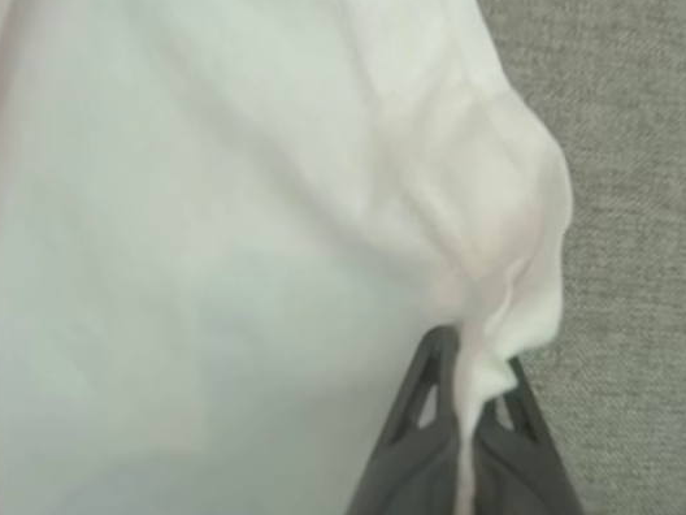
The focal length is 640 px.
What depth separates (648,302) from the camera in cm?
10.5

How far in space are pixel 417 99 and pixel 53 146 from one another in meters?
0.058

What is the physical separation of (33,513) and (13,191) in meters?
0.051

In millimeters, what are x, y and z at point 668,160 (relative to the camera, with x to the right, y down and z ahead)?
(57, -17, 106)

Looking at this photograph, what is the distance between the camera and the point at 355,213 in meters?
0.104

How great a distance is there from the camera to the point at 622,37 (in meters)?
0.107

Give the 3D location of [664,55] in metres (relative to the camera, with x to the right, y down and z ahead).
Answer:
(0.056, -0.036, 0.106)

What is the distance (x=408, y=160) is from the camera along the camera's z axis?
104mm

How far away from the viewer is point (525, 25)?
107 millimetres

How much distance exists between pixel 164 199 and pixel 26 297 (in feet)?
0.087

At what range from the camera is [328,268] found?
0.106 metres

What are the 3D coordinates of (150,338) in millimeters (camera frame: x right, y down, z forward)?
(-31, 13, 108)

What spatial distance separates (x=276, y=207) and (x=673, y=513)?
0.088 meters

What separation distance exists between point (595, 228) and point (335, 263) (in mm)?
45

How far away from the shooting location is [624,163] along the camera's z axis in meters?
0.106

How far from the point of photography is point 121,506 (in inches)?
4.23

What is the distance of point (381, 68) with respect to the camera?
0.346 feet
